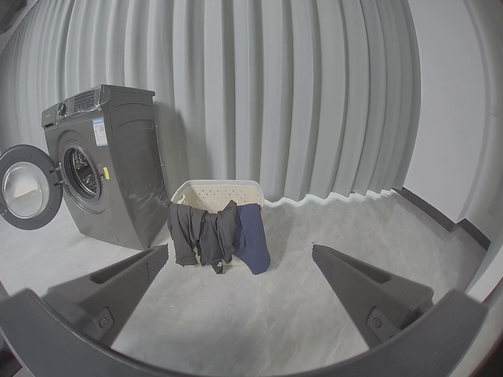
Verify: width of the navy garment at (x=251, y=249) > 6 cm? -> Yes.
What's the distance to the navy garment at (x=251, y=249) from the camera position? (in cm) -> I'd estimate 53.3 cm.
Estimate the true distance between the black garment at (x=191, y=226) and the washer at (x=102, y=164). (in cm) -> approx 46.8 cm
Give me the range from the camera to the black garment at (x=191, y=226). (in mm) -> That's 547 mm.
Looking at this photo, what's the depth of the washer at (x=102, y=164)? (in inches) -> Looks like 21.0 in.
